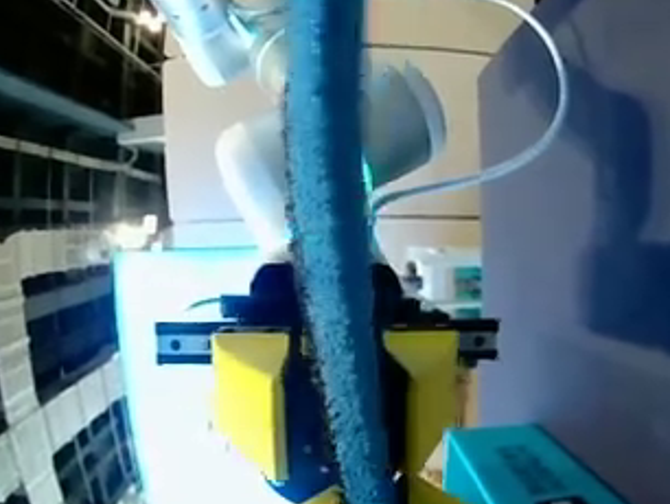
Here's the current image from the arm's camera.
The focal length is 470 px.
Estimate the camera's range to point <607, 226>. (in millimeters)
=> roughly 445mm
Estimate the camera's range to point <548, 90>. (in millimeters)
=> roughly 588mm
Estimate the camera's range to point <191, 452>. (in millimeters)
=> roughly 1339mm
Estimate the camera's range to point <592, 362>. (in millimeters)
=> roughly 467mm
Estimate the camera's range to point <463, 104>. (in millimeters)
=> roughly 2018mm
